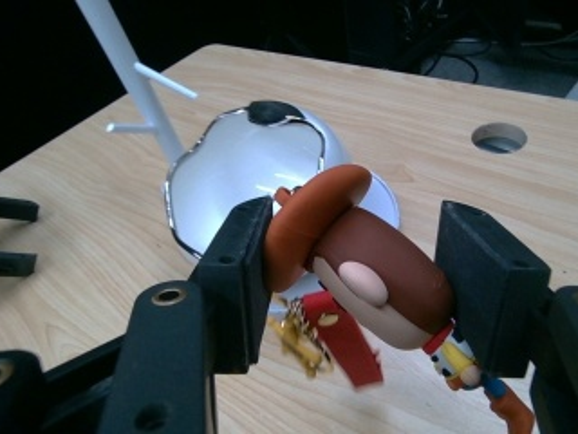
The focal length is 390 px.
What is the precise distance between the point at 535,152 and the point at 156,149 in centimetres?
42.3

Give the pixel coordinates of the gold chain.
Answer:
[302,333]

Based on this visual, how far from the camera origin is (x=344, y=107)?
462 millimetres

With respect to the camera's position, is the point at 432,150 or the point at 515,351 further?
the point at 432,150

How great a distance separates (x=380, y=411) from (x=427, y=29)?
171.8 cm

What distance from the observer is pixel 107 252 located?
39.1 cm

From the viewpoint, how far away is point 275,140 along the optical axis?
309 mm

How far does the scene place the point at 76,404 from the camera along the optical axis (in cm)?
6.5

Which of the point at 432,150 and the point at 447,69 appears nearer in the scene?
the point at 432,150

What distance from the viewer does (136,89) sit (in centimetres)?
33.6

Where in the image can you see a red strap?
[349, 346]

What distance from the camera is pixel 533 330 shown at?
71 millimetres

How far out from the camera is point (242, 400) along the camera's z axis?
10.00 inches

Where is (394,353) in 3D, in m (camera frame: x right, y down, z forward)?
(0.068, 0.088, 0.246)

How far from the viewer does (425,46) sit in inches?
61.76

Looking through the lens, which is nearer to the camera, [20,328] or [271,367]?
[271,367]

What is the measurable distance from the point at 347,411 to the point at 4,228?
0.435 metres

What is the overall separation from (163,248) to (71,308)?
8.9cm

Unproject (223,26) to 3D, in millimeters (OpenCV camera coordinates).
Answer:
(-212, -621, 1297)
